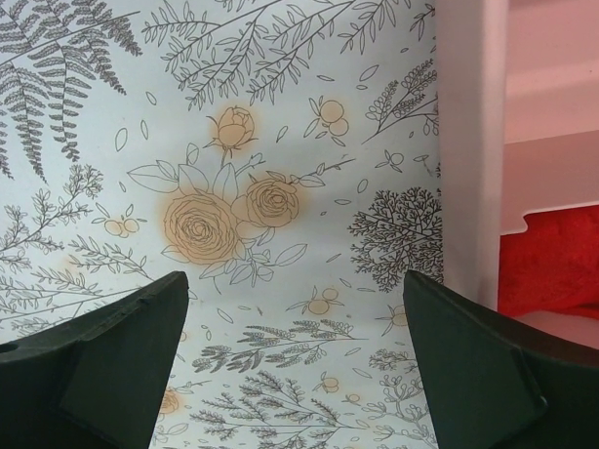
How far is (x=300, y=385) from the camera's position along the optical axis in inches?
9.59

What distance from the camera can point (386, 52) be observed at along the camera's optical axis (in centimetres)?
15.7

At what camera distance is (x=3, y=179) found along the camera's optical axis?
0.20 metres

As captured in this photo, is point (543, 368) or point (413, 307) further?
point (413, 307)

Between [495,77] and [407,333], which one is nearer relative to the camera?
[495,77]

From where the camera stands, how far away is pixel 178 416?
0.27m

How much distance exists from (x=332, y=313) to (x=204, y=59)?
145mm

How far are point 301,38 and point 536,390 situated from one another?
0.14 metres

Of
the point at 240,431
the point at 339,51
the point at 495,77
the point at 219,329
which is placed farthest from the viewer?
the point at 240,431

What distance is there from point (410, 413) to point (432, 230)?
134 mm

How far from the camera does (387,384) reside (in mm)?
237

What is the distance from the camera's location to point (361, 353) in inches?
8.98

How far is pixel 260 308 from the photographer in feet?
0.72

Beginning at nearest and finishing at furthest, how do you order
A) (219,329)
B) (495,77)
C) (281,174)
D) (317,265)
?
(495,77) < (281,174) < (317,265) < (219,329)

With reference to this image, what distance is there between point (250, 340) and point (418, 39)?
7.10 inches

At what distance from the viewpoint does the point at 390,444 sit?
0.26m

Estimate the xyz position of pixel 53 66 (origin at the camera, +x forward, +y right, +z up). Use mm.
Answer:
(169, -109, 70)

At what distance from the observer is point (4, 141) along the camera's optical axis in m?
0.19

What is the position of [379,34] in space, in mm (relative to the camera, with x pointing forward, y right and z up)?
(154, 32, 76)

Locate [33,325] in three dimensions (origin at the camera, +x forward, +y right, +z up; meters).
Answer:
(0.239, -0.169, -0.064)

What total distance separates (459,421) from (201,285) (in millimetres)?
154

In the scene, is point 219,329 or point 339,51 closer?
point 339,51

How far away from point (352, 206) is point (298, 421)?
16.3cm
